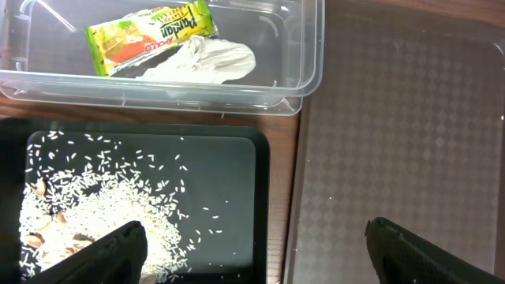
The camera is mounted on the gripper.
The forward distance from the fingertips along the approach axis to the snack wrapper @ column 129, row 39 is 22.1cm.
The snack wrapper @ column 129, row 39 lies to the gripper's left.
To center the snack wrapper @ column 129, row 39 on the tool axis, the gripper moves 13.4cm left and 5.1cm up.
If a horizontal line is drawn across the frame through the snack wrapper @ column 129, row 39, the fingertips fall below it.
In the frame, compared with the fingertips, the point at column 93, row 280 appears lower.
